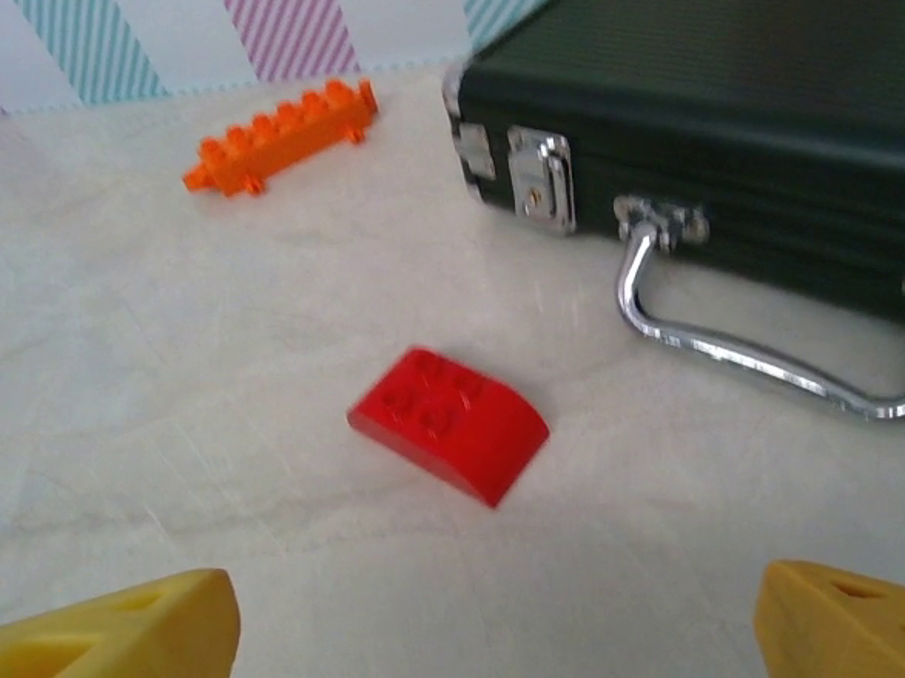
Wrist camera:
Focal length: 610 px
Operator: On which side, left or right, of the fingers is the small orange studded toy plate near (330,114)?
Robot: left
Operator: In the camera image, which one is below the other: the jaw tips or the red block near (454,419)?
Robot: the jaw tips
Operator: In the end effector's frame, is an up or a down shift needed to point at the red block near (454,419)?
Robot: down
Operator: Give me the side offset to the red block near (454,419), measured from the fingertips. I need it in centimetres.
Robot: 1.2 cm to the left
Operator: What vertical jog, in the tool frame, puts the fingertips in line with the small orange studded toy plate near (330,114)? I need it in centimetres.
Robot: 5.2 cm up
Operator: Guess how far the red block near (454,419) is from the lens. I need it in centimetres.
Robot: 18.4 cm
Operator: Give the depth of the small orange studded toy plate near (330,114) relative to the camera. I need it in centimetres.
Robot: 34.4 cm
